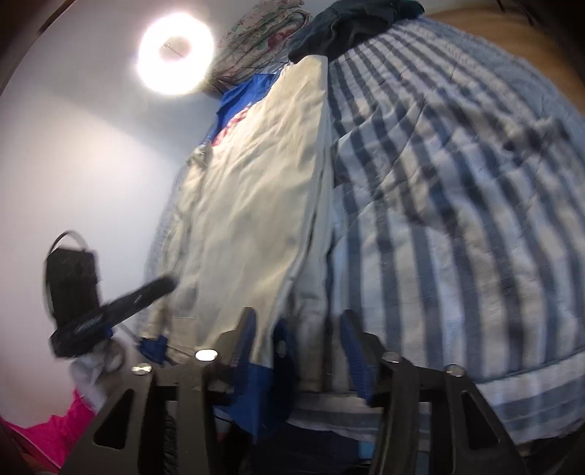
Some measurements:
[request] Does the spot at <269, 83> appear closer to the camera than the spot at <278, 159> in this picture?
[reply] No
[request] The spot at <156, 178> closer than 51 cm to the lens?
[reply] No
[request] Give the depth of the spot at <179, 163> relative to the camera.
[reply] ~88.4 cm
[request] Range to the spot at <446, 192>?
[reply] ~14.9 cm
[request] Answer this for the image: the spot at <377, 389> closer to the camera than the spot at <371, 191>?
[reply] Yes
